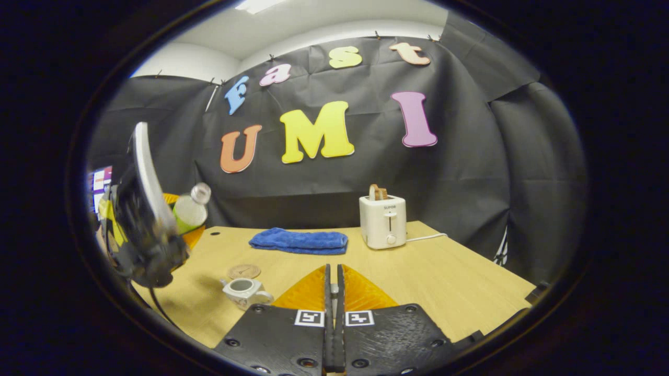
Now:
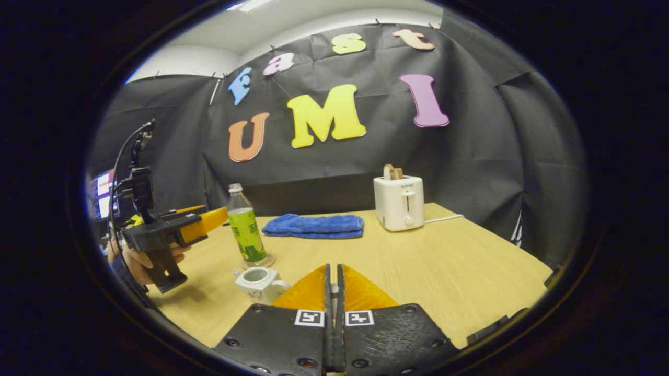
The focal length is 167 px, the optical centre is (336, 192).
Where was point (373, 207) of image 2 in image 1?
[358, 224]
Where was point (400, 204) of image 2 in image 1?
[383, 224]
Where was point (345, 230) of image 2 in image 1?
[328, 246]
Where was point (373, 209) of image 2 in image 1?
[358, 226]
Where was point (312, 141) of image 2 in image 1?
[302, 158]
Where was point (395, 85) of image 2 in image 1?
[387, 103]
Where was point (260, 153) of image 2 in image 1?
[250, 165]
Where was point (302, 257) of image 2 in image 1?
[286, 271]
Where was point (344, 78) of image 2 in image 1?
[337, 94]
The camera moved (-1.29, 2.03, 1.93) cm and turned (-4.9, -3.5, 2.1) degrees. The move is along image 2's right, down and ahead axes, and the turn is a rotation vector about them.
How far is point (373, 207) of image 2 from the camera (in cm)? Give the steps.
In image 1: (358, 224)
Lens distortion: small
With the camera's turn undone = (358, 224) rotated by (4.9, 3.5, -2.1) degrees = (369, 209)
Disparity in x = 369 - 373 = -4 px, too small to triangulate
Depth by eye ≈ 71.9 cm
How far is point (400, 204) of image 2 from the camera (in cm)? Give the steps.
In image 1: (383, 224)
Lens distortion: small
With the camera's turn undone = (383, 224) rotated by (4.9, 3.5, -2.1) degrees = (394, 208)
Disparity in x = 394 - 400 = -6 px, too small to triangulate
Depth by eye ≈ 43.7 cm
